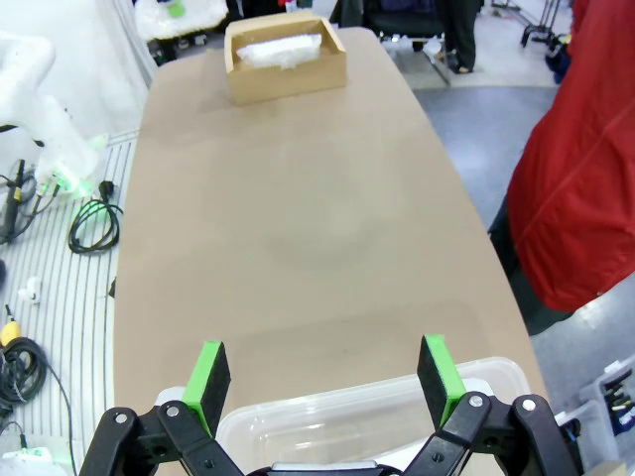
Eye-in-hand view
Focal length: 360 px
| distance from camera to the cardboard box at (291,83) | 69.9 cm |
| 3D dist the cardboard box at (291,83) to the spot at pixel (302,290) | 44.4 cm |
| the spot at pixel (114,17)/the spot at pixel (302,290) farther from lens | The spot at pixel (114,17) |
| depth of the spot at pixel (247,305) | 49.4 cm |
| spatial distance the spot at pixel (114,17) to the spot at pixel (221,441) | 203.7 cm |
